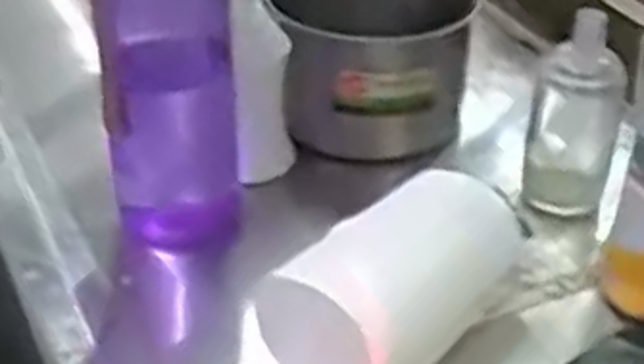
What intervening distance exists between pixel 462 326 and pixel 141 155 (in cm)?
19.7

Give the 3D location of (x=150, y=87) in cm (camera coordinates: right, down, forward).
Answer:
(-8.9, -4.9, 58.0)

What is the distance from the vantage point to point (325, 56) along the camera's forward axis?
0.688 m

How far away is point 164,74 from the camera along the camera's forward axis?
1.894ft

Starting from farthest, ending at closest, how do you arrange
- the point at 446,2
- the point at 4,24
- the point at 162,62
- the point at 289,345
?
the point at 4,24 > the point at 446,2 > the point at 162,62 > the point at 289,345

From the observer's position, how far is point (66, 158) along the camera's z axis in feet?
3.637

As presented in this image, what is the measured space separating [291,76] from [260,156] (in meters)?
0.055

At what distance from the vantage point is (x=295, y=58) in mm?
694

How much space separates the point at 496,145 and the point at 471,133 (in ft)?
0.066

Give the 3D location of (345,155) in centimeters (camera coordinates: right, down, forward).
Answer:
(1.5, -1.8, 71.7)

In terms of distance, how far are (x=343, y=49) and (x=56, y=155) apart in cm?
49.6

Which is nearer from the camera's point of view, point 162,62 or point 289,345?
point 289,345

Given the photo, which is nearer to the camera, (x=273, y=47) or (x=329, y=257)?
(x=329, y=257)

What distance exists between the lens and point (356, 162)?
2.368 ft

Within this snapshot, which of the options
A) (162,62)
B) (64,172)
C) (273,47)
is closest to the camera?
(162,62)

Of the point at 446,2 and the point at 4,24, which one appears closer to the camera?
the point at 446,2

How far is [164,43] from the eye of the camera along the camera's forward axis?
1.875 ft

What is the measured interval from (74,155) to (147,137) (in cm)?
54.3

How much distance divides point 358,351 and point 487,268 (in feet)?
0.278

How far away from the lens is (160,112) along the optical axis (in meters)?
0.586

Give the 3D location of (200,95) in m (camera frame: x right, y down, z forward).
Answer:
(-0.064, -0.046, 0.587)

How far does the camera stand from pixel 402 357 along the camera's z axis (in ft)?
1.709

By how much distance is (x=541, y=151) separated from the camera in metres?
0.678
